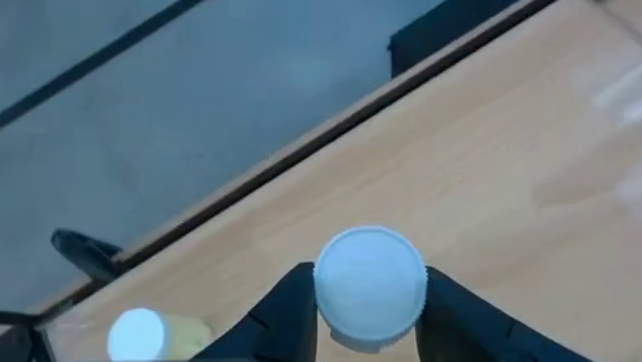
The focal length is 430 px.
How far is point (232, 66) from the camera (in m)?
1.37
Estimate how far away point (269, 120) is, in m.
1.29
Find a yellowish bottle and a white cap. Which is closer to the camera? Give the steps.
Yellowish bottle: at (147, 336), depth ≈ 18.3 cm
White cap: at (370, 283), depth ≈ 9.4 cm
Depths: 9.4 < 18.3
Closer: white cap
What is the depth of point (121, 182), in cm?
129.7
